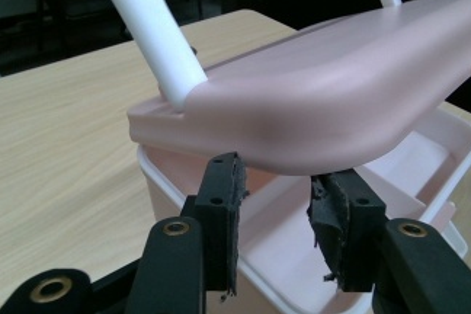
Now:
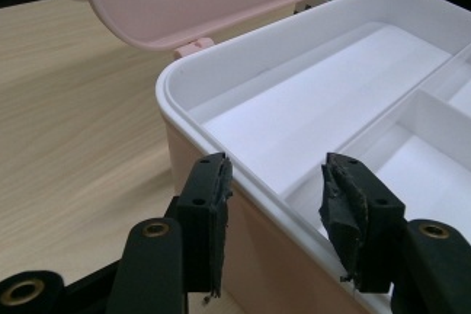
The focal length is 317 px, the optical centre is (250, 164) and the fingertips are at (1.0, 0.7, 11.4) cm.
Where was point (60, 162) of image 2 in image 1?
[64, 203]
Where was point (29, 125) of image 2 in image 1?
[38, 174]
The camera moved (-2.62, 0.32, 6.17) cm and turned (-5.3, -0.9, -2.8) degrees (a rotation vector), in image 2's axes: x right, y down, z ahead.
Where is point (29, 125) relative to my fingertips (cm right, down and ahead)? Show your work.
Same point in image 1: (38, 174)
Lens distortion: small
With the camera's turn undone = (38, 174) rotated by (5.3, 0.9, 2.8) degrees = (45, 135)
Parallax in x = 45 - 29 = 16 px
Pixels from centre = 45 - 250 = -205 px
Depth = (focal length * move right - pixels from centre * move ahead) / parallax = (317 * (-2.62) - (-205) * 6.17) / 16 = (-830.54 - (-1264.85)) / 16 = 434.31 / 16 = 27.1 cm
Right of the camera = (x - centre x) * depth / focal length = (29 - 250) * 27.1 / 317 = -18.9 cm
Down from the camera = (y - centre y) * depth / focal length = (125 - 164) * 27.1 / 317 = -3.3 cm
From the fingertips = (right, down, depth) - fingertips = (-18.9, -3.3, 27.1) - (1.0, 0.7, 11.4) = (-19.9, -4.0, 15.7) cm
Between the fingers? no
